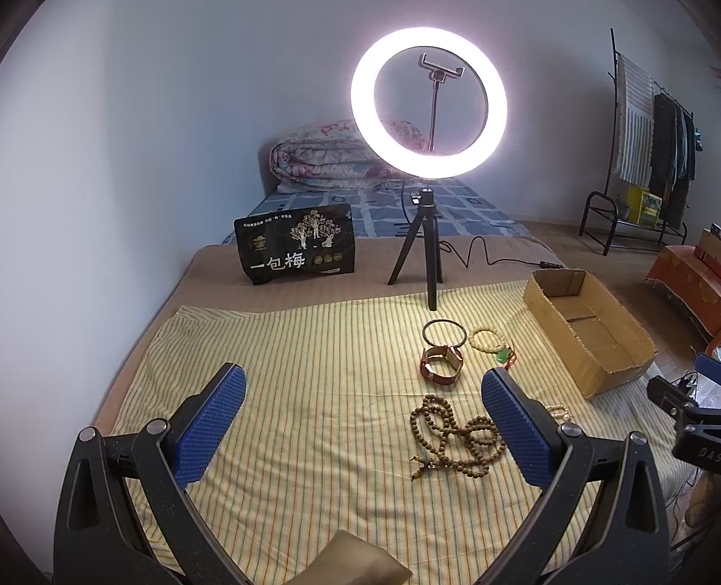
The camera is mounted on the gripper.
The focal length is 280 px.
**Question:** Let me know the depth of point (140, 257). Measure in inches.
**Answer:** 16.8 in

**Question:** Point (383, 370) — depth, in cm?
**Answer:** 36.9 cm

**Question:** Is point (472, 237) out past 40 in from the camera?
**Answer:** no

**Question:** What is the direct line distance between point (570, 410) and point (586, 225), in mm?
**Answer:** 2230 mm

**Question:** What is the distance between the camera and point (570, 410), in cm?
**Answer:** 28.0 cm

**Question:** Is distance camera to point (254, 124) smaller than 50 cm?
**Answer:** no

